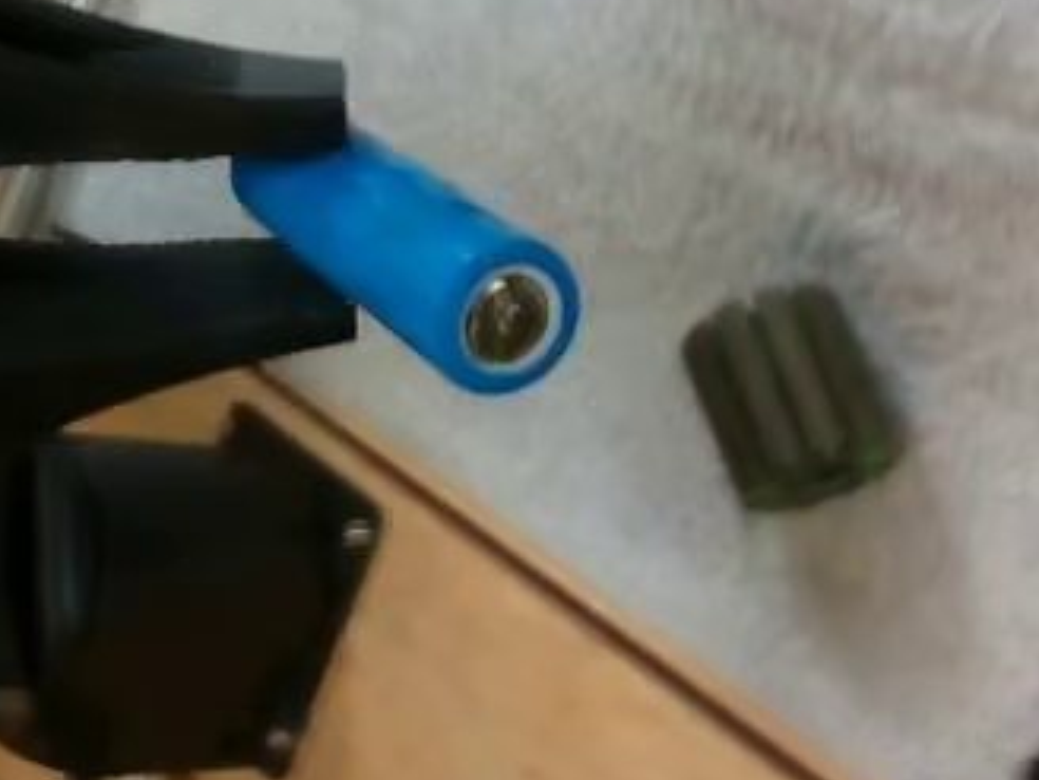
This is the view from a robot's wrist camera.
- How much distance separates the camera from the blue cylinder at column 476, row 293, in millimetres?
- It's 206 millimetres away.
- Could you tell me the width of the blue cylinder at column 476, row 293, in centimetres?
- About 1.7 centimetres across.
